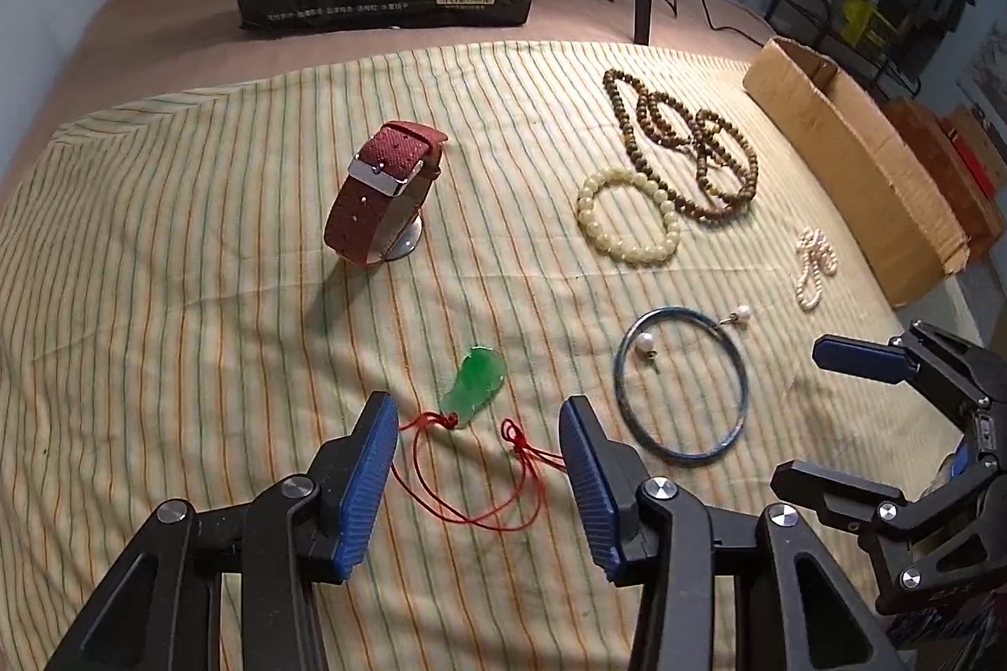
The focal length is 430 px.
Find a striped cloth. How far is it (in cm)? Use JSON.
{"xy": [174, 335], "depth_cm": 14.4}
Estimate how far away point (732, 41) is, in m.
0.403
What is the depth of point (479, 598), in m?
0.120
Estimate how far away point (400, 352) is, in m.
0.158
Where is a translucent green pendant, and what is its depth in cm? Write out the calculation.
Location: (482, 373)
Opposite edges: (454, 412), (497, 352)
Apparent size = √((497 - 454)² + (412 - 352)²) = 74 px
Actual size ≈ 2.8 cm
Distance from the camera = focal length × actual size / apparent size = 430 × 2.8 / 74 = 16.3 cm
